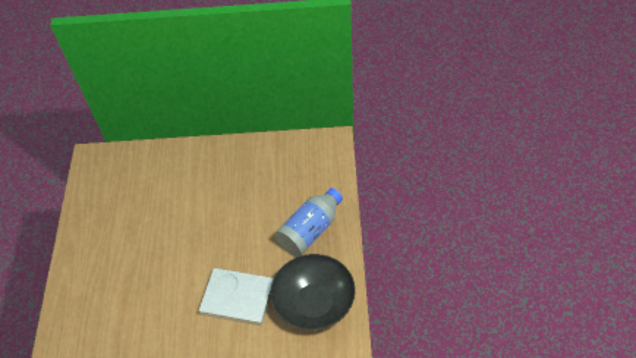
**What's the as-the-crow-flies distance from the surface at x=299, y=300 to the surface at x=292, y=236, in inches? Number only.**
4.1

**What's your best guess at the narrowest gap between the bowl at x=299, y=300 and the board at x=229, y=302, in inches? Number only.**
0.5

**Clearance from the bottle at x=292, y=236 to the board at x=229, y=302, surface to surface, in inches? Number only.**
2.3

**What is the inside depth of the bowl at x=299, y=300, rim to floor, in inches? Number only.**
1.4

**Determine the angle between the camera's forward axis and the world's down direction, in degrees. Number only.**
38

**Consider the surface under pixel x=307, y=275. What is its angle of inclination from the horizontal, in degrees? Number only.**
31

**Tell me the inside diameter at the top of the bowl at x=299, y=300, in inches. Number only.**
5.2

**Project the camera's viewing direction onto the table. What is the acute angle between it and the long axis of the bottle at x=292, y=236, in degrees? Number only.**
44

